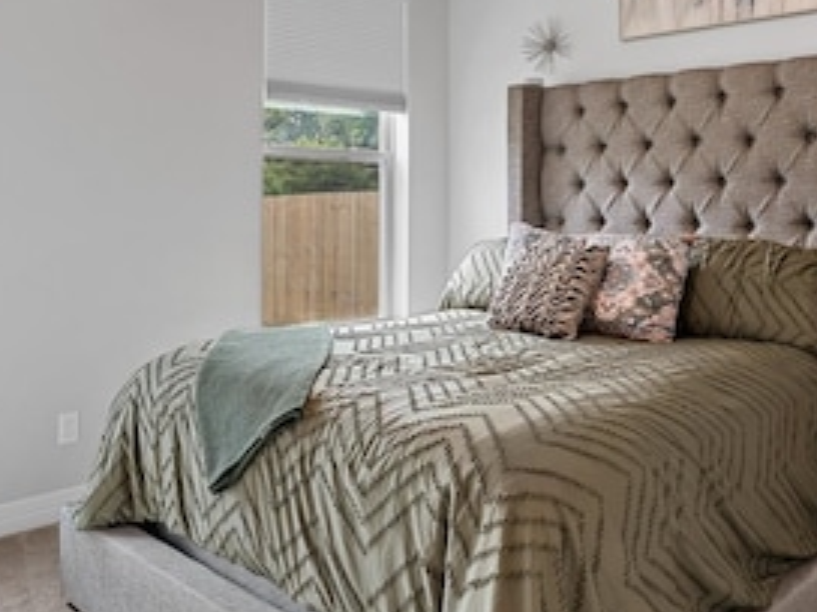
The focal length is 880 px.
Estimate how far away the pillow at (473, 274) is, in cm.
334.6
